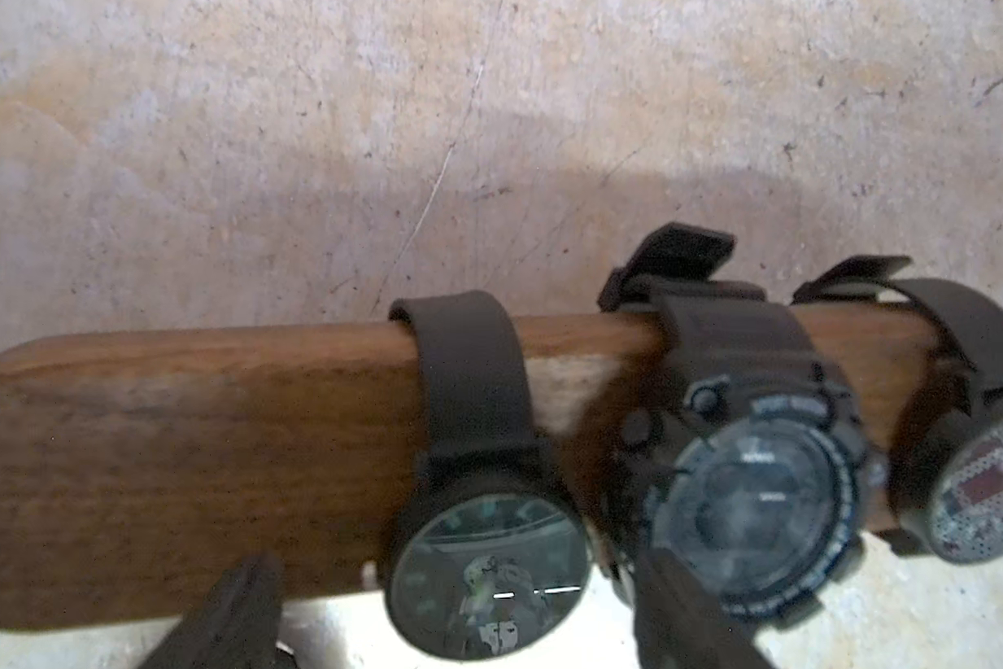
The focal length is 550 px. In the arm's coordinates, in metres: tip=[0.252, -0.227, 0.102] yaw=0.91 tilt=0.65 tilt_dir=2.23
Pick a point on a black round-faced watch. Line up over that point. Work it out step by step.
Black round-faced watch: at (489, 548)
Spot straight below the gripper: (451, 578)
Error right in the picture ≈ 0.006 m
Error up in the picture ≈ 0.005 m
Picture right, in the arm's axes = (cos(yaw), sin(yaw)) = (cos(0.91), sin(0.91)) = (0.614, 0.790)
Picture up, in the arm's axes = (-sin(yaw), cos(yaw)) = (-0.790, 0.614)
Move = error right × picture right + error up × picture up = 0.006 × (0.614, 0.790) + 0.005 × (-0.790, 0.614) = (0.000, 0.008) m
New position = tip + move = (0.252, -0.227) + (0.000, 0.008) = (0.252, -0.219) m
Distance to move = √(0.000² + 0.008²) = 0.008 m
Lined up before the move (within 0.02 m)? 0.008 < 0.02, so yes
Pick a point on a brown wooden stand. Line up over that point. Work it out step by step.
Brown wooden stand: at (104, 464)
Spot straight below the gripper: (451, 578)
Error right in the picture ≈ -0.059 m
Error up in the picture ≈ 0.020 m
Picture right, in the arm's axes = (cos(yaw), sin(yaw)) = (cos(0.91), sin(0.91)) = (0.614, 0.790)
Picture up, in the arm's axes = (-sin(yaw), cos(yaw)) = (-0.790, 0.614)
Move = error right × picture right + error up × picture up = -0.059 × (0.614, 0.790) + 0.020 × (-0.790, 0.614) = (-0.052, -0.034) m
New position = tip + move = (0.252, -0.227) + (-0.052, -0.034) = (0.200, -0.261) m
Distance to move = √((-0.052)² + (-0.034)²) = 0.062 m
Lined up before the move (within 0.02 m)? 0.062 ≥ 0.02, so no
